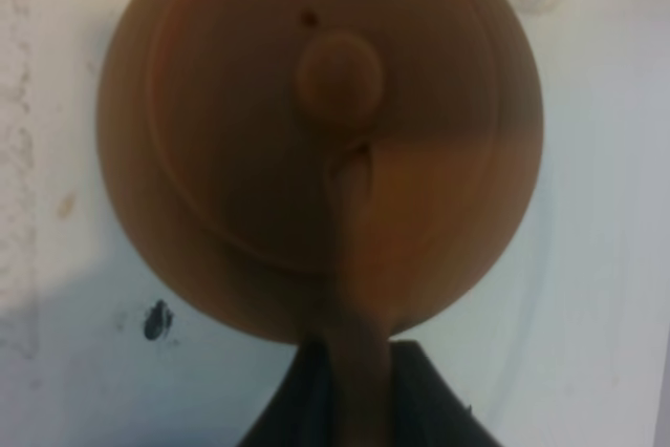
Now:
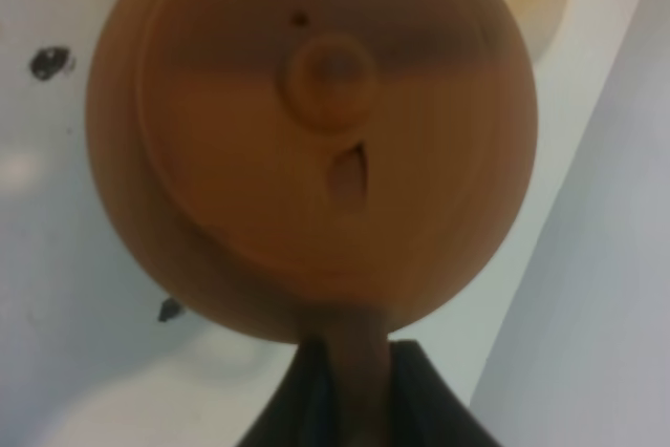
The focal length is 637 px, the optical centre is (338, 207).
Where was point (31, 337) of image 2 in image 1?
[207, 321]
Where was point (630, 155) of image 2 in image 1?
out of view
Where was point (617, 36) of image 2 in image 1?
out of view
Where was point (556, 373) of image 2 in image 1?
out of view
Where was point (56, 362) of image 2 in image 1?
[234, 339]
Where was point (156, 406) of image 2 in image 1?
hidden
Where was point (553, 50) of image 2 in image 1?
out of view
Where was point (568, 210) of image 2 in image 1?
out of view
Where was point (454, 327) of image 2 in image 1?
[627, 234]
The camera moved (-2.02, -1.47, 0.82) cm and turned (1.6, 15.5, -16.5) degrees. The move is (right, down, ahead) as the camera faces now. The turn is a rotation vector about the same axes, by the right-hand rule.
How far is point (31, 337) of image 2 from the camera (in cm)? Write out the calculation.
In image 1: (207, 321)
Lens distortion: small
Without the rotation = (207, 321) rotated by (-1.6, -15.5, 16.5) degrees = (-21, 279)
Disparity in y = 279 - 337 = -58 px
Pixels from centre = 279 - 207 = 72 px
Depth = (focal length · move down - pixels from centre · move ahead) / disparity = (637 · (-1.47) - 72 · 0.82) / (-58) = (-936.39 - 59.04) / (-58) = -995.43 / (-58) = 17.2 cm
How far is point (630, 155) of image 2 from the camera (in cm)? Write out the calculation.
In image 1: out of view, so can't triangulate
Estimated depth ≈ 43.9 cm
